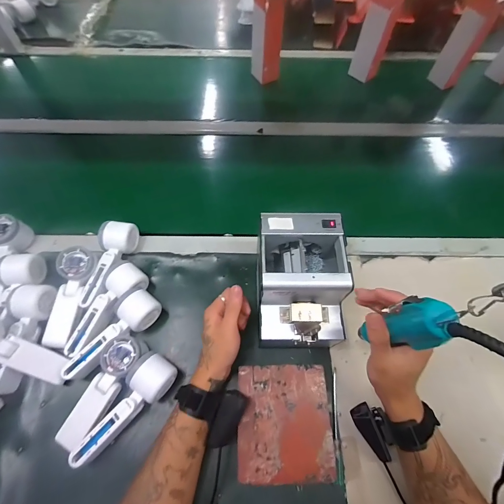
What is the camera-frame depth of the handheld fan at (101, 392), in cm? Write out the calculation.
Opposite edges: (133, 337), (61, 445)
True span across the line of sight: about 19.8 cm
Span in pixels = sqrt((133 - 61)^2 + (445 - 337)^2) = 130 px
Focal length: about 290 px
Depth = focal length * true span / span in pixels = 290 * 19.8 / 130 = 44.2 cm
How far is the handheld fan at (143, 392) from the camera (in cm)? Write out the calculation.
Opposite edges: (160, 355), (76, 468)
True span across the line of sight: about 20.8 cm
Span in pixels = sqrt((160 - 76)^2 + (468 - 355)^2) = 141 px
Depth = focal length * true span / span in pixels = 290 * 20.8 / 141 = 42.8 cm
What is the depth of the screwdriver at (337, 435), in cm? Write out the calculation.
Opposite edges: (333, 370), (341, 485)
True span across the line of sight: about 17.7 cm
Span in pixels = sqrt((341 - 333)^2 + (485 - 370)^2) = 115 px
Depth = focal length * true span / span in pixels = 290 * 17.7 / 115 = 44.6 cm
